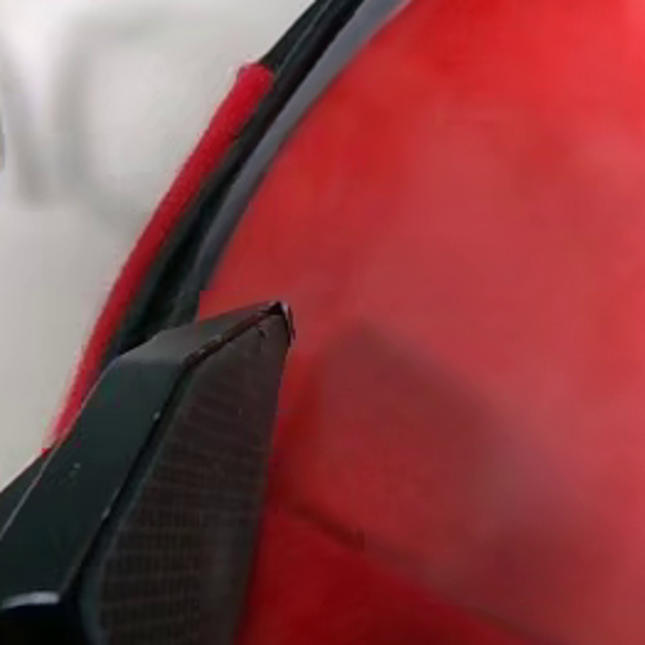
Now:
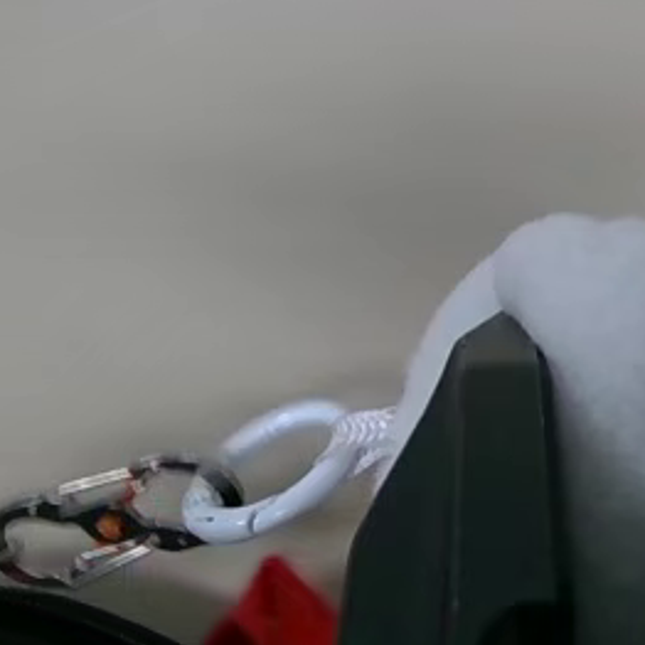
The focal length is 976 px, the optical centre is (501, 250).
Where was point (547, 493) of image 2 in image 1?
on the gripper
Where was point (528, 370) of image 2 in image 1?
on the gripper
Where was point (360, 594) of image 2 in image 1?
on the gripper
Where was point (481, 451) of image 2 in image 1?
on the gripper
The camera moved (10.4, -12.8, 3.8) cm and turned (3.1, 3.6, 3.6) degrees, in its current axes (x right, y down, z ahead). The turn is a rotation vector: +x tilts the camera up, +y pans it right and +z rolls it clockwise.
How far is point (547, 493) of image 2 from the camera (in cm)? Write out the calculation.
Same point in image 1: it moves with the camera, so can't triangulate
Depth ≈ 6.3 cm
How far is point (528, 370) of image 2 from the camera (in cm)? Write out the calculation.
Same point in image 1: it moves with the camera, so can't triangulate
Depth ≈ 7.5 cm
